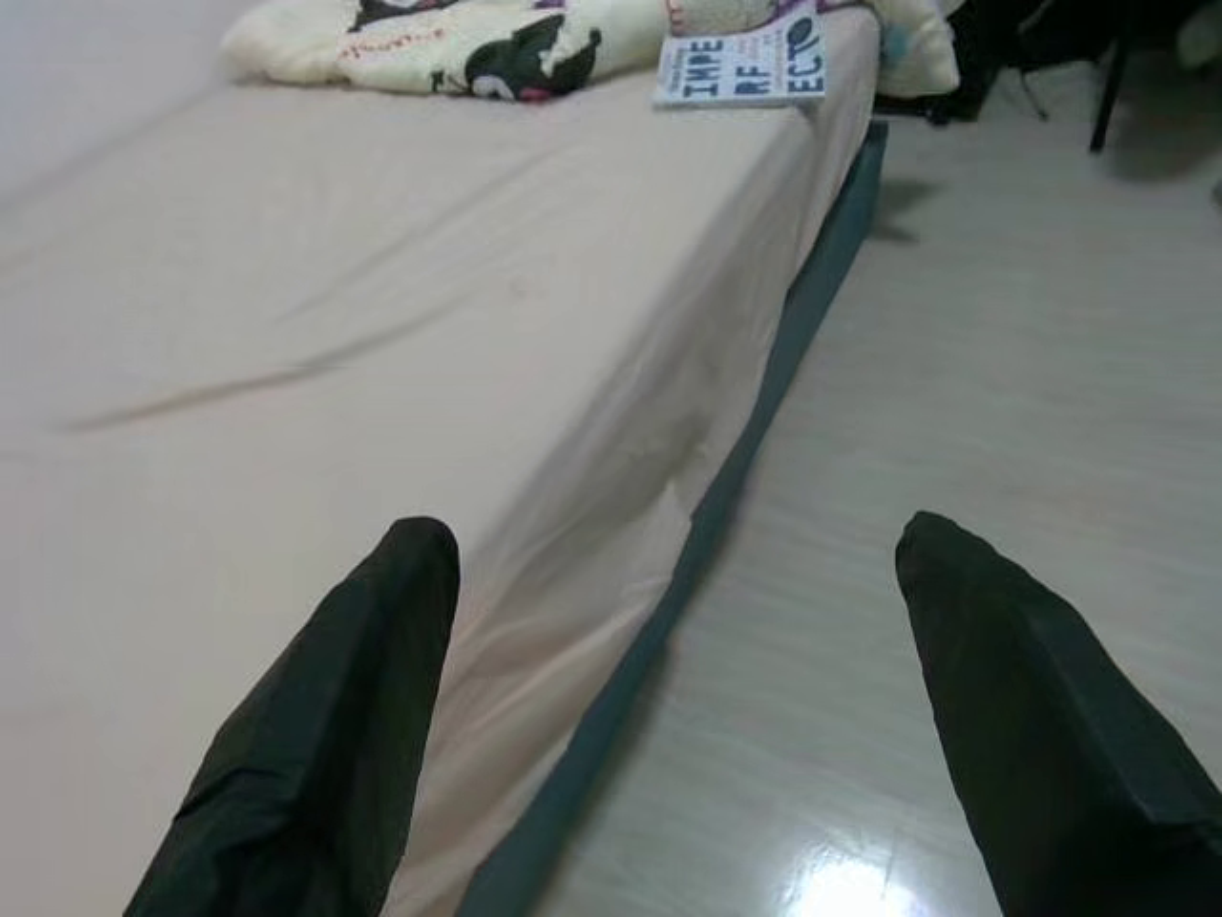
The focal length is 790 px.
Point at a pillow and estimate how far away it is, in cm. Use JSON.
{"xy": [1041, 734], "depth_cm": 6.9}
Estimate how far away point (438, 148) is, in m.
0.887
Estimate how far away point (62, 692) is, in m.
0.429
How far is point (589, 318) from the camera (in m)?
0.637
